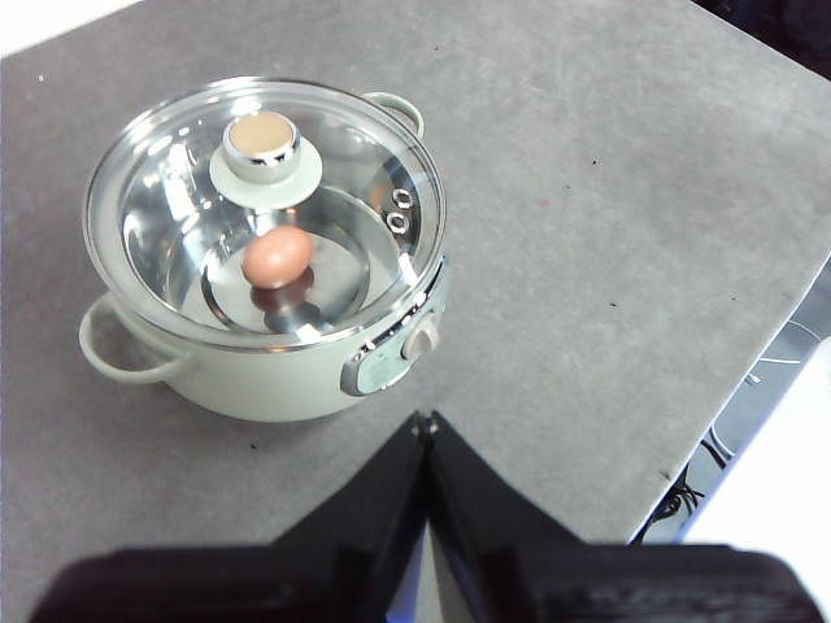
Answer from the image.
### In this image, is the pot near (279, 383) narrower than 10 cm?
no

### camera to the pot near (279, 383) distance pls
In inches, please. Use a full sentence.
The camera is separated from the pot near (279, 383) by 15.3 in.

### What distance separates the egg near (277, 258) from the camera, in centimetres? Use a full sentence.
Measured from the camera, the egg near (277, 258) is 45.6 cm away.

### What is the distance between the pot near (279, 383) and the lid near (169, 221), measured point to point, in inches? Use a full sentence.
The real-world distance between the pot near (279, 383) and the lid near (169, 221) is approximately 6.2 in.

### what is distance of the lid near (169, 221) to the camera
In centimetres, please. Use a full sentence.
In this image, the depth of the lid near (169, 221) is roughly 44.0 cm.

